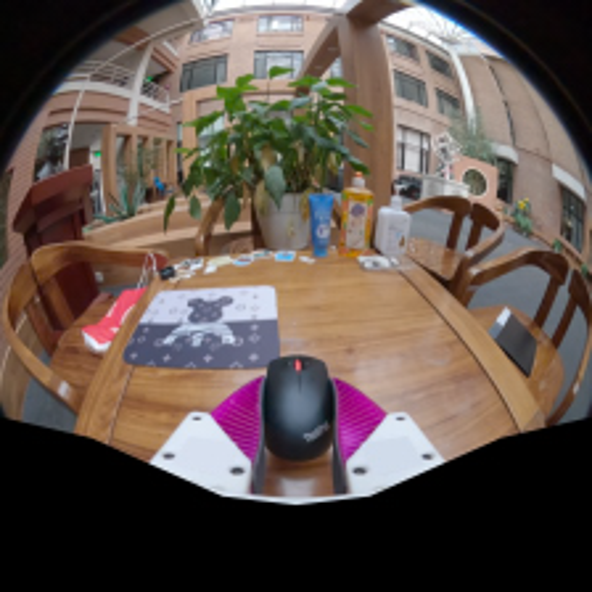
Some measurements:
Estimate the distance from the camera to the surface at (389,273). Tell me briefly.
52cm.
Camera-to-surface at (159,223) range? Answer in a sentence.
The depth is 183cm.
I need to know if the surface at (424,202) is closer than 300cm to the camera.
yes
With the surface at (141,363) as zero, what's the depth of the surface at (257,228)? Answer in a sentence.
My estimate is 105cm.
Please report the distance between the lens and the surface at (421,191). Tell me briefly.
Roughly 535cm from the viewpoint.
